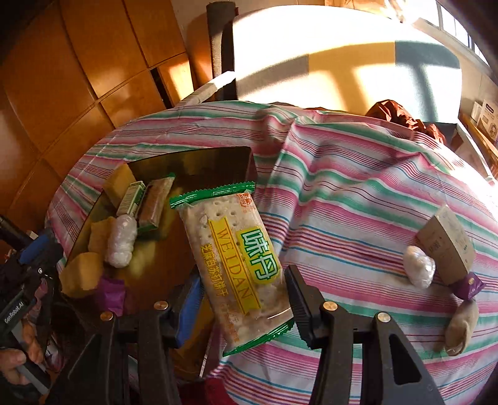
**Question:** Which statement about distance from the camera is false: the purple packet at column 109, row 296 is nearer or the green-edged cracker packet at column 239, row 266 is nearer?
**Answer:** The purple packet is nearer.

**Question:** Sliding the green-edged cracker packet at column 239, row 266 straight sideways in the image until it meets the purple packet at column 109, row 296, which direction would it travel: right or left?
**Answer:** Left.

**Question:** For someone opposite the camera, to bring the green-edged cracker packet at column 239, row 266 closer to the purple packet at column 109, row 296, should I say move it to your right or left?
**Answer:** Right.

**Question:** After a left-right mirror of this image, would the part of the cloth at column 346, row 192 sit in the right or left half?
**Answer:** Left.

